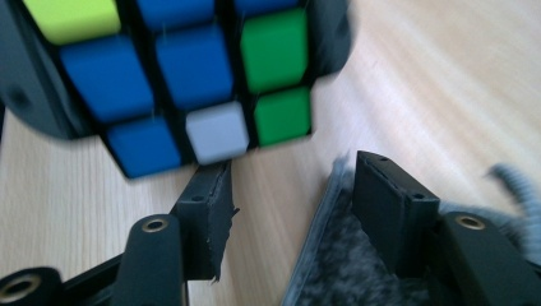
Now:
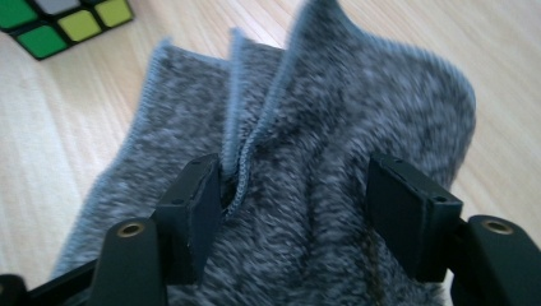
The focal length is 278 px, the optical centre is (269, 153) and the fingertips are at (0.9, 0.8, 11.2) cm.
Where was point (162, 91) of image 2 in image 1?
[336, 227]
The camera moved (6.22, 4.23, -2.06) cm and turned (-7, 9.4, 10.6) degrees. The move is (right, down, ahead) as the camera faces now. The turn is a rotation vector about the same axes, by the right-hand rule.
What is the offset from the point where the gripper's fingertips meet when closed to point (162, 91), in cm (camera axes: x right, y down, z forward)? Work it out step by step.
Same point in image 1: (336, 227)
Lens distortion: small
Corrected for the turn = (336, 227) rotated by (7, -9.4, -10.6) degrees = (297, 181)
Parallax in x = 297 - 162 = 135 px
Pixels from centre = 297 - 269 = 28 px
Depth = (focal length × move right - pixels from centre × move ahead) / parallax = (278 × 6.22 - 28 × (-2.06)) / 135 = (1729.16 - (-57.68)) / 135 = 1786.84 / 135 = 13.2 cm
Right of the camera = (x - centre x) × depth / focal length = (162 - 269) × 13.2 / 278 = -5.1 cm
Down from the camera = (y - centre y) × depth / focal length = (91 - 153) × 13.2 / 278 = -2.9 cm
From the fingertips = (right, down, depth) - fingertips = (-5.1, -2.9, 13.2) - (0.9, 0.8, 11.2) = (-6.0, -3.7, 2.0) cm
Would closing now pinch that exact spot? no
